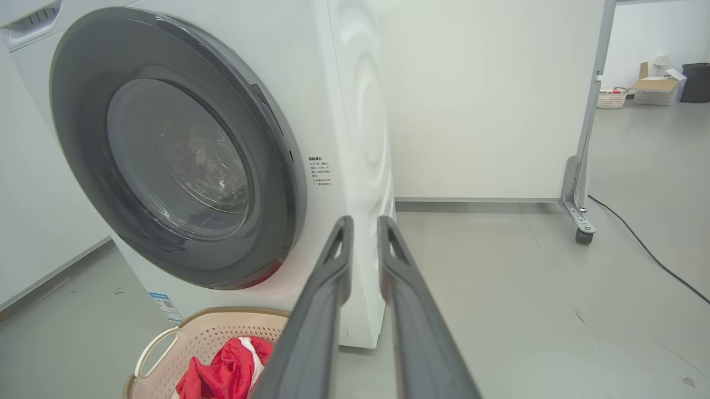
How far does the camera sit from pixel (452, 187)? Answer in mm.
1071 millimetres.
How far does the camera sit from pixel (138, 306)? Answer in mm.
922 millimetres.
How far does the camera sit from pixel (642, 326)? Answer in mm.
585 millimetres.
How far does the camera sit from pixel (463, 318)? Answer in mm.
698 millimetres.
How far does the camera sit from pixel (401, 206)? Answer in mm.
1309 millimetres.
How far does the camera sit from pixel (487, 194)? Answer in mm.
1048 millimetres.
